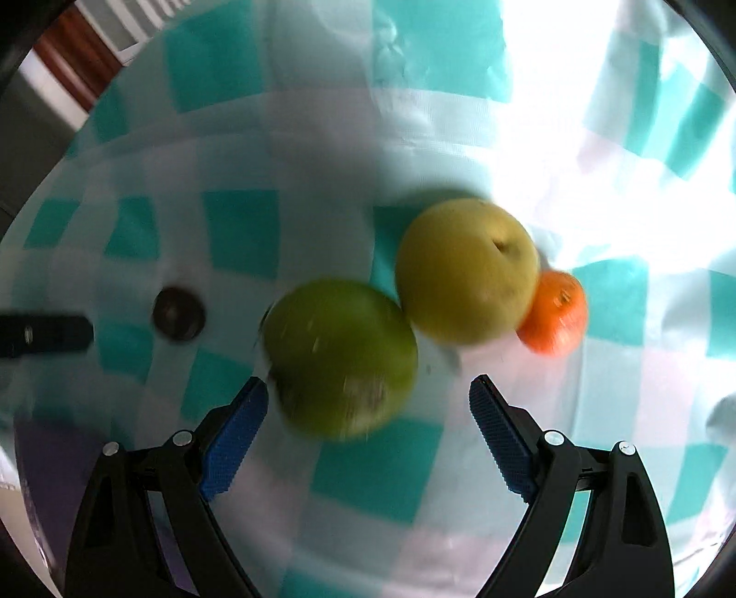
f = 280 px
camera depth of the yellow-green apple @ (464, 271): 96 millimetres
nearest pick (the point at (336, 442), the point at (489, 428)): the point at (489, 428)
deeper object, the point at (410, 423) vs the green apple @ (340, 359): the point at (410, 423)
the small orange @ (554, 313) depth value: 103 millimetres
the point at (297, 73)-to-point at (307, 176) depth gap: 44 millimetres
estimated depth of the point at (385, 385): 98 millimetres
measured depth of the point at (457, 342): 108 millimetres
